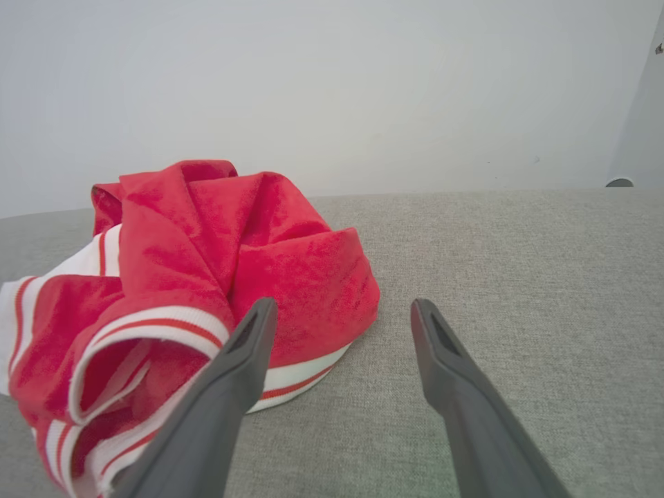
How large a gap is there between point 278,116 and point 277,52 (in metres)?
0.080

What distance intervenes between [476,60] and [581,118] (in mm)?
161

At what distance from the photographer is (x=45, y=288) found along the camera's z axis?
16.2 centimetres

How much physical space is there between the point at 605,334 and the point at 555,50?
386mm

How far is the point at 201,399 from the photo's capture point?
74mm

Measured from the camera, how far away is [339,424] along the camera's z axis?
0.151 m

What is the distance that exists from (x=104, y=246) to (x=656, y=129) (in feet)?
2.106

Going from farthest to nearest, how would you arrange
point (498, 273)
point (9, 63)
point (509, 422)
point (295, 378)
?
point (9, 63)
point (498, 273)
point (295, 378)
point (509, 422)

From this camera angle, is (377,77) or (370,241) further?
(377,77)

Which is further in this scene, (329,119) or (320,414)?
(329,119)

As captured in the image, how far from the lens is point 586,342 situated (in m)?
0.164

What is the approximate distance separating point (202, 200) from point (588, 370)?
0.202 metres

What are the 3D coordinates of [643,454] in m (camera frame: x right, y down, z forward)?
(0.119, 0.079, 0.123)

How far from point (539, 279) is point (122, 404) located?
0.740ft

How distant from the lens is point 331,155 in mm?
508

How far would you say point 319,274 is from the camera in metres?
0.147

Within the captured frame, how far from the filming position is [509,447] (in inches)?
2.38

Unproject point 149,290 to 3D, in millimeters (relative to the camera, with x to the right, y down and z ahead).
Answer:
(-69, 16, 130)

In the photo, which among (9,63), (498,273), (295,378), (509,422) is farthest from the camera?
(9,63)

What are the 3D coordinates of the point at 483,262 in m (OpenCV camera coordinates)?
(0.099, 0.009, 0.221)

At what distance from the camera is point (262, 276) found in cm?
14.8

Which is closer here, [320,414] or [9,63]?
[320,414]

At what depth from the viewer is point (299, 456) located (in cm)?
14.3
